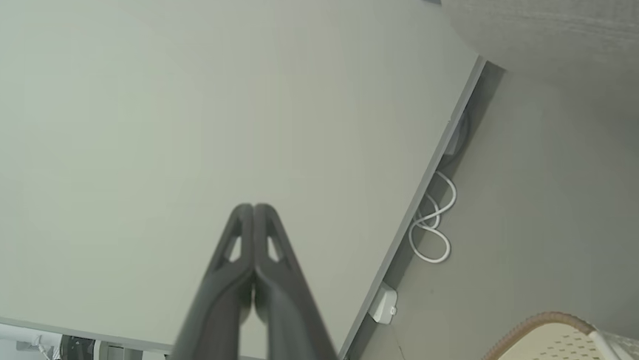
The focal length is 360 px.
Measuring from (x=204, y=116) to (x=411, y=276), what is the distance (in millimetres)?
630

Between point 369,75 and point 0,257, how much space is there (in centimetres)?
91.7

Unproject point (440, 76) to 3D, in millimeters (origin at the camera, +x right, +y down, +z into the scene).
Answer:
(228, -198, 747)

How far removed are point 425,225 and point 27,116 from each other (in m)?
0.899

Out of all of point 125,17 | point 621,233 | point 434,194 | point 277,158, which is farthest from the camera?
point 434,194

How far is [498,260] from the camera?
2.292 feet

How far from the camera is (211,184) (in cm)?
74.5

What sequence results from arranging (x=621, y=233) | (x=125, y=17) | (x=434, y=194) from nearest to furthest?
(x=621, y=233) → (x=125, y=17) → (x=434, y=194)

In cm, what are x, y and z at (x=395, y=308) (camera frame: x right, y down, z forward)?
(19.4, 33.4, 96.5)

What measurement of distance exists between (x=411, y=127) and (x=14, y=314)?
106.1 cm

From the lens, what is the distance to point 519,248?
665 millimetres

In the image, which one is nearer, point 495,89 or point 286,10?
point 286,10

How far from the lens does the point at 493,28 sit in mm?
332

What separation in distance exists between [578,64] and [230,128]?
560 millimetres

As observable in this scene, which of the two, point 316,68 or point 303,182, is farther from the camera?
point 303,182

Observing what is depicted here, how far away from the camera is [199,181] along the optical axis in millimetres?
737

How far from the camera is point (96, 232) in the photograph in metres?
0.740

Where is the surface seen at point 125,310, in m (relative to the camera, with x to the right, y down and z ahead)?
(-0.494, 0.335, 0.841)

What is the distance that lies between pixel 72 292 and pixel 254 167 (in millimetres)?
563

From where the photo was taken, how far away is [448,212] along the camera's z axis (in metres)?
0.859

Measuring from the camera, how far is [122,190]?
712 mm

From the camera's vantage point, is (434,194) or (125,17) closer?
(125,17)

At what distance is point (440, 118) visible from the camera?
78.4cm
